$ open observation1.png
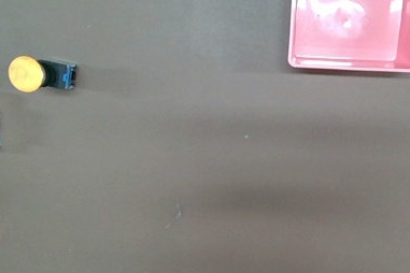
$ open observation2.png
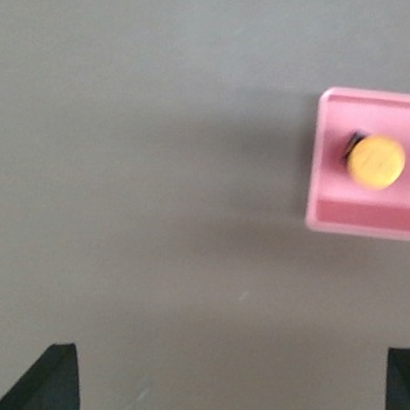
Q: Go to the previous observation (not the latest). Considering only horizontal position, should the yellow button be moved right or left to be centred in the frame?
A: right
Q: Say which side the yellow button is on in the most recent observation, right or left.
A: right
